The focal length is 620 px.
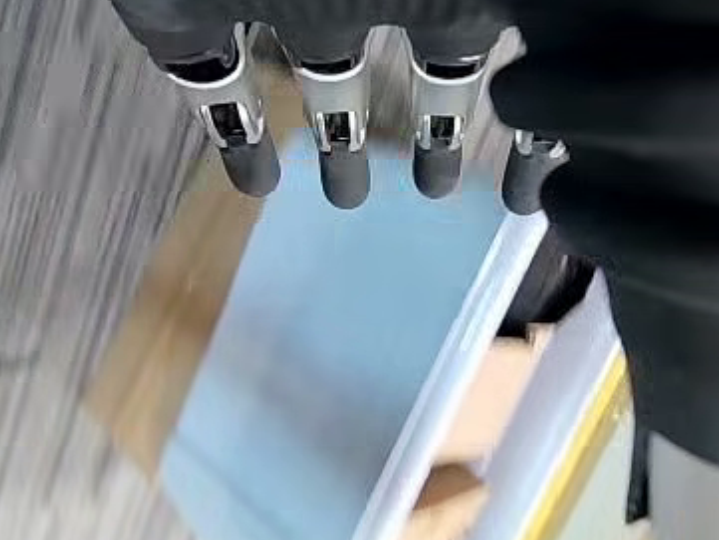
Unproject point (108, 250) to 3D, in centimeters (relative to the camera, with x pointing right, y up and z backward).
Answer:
(-24.3, 1.8, -61.9)

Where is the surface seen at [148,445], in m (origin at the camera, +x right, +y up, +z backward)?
(-0.200, -0.167, -0.588)

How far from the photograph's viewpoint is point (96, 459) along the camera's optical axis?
714 mm

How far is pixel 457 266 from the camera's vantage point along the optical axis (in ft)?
1.269

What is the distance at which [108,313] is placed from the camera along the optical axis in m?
0.647

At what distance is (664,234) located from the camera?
6.0cm

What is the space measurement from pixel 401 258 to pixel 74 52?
32.9 cm

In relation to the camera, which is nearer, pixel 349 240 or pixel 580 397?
pixel 349 240

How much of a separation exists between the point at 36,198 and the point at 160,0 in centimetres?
52.9

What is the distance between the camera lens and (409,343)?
0.398 m

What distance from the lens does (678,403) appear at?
2.56 inches

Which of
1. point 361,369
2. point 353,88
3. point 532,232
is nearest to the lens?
point 353,88

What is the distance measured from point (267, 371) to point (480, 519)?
12.26 inches

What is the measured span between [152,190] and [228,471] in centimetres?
28.9

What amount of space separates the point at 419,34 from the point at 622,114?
6.8cm

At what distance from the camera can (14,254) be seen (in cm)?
56.1

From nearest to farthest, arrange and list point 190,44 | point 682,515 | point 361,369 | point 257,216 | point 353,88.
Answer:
1. point 682,515
2. point 190,44
3. point 353,88
4. point 361,369
5. point 257,216

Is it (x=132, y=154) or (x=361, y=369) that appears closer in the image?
(x=361, y=369)

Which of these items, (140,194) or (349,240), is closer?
(349,240)

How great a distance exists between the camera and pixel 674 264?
5.9 centimetres

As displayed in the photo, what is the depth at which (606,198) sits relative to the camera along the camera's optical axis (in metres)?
0.067

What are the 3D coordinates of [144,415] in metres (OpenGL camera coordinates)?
(-0.208, -0.142, -0.602)

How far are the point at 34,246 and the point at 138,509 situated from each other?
39.5 centimetres
